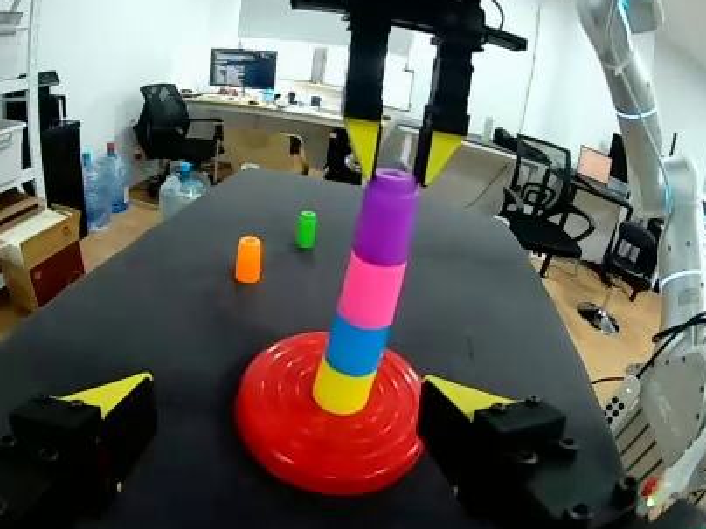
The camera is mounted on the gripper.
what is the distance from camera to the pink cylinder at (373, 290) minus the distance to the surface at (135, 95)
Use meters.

-2.03

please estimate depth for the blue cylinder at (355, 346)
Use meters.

0.26

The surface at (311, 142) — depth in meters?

2.74

